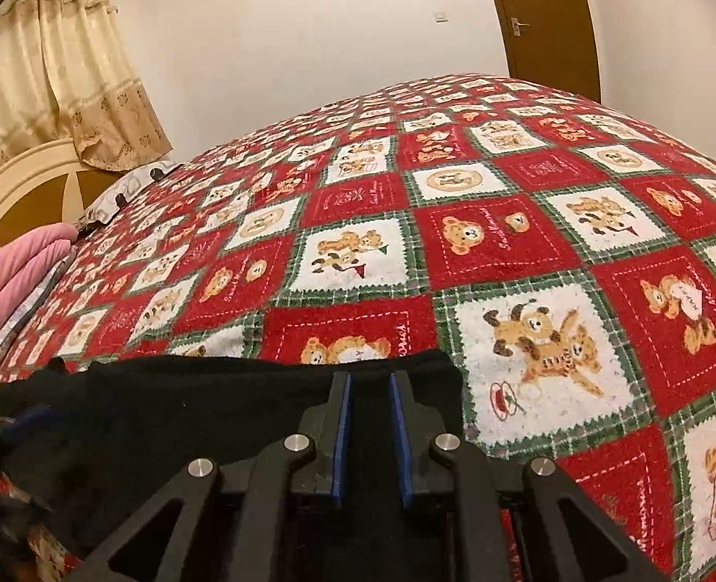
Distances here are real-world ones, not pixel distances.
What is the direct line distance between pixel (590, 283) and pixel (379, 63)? 2.234 meters.
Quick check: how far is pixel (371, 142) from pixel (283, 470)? 0.441 meters.
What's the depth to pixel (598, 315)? 0.123 meters.
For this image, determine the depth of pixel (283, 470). 0.062 meters.
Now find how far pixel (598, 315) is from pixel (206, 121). 2.537 meters.
